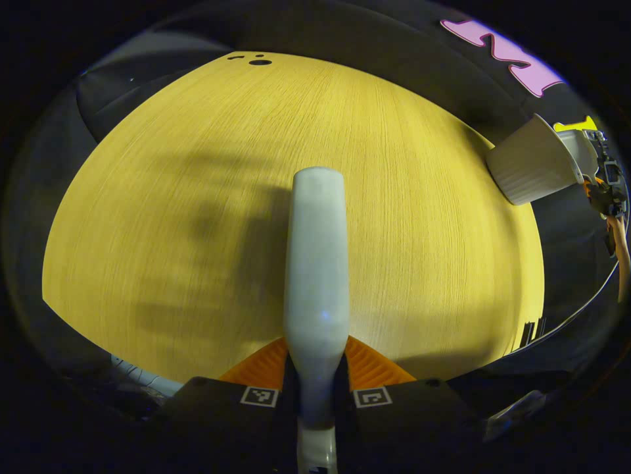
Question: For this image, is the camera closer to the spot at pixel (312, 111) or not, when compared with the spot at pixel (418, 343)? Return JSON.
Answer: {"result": false}

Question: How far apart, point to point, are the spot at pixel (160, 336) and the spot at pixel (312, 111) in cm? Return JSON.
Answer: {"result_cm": 38.0}

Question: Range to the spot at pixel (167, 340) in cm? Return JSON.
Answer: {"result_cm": 13.9}

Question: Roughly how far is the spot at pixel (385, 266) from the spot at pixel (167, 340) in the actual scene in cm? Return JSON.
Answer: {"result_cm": 24.3}

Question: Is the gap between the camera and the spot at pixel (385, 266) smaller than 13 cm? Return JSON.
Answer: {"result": false}

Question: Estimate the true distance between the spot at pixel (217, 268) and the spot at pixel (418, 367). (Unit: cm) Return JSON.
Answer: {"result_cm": 26.5}

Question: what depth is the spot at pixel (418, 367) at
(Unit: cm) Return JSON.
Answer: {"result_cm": 19.1}

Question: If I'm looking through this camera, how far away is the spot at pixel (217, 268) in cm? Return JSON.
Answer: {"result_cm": 17.4}

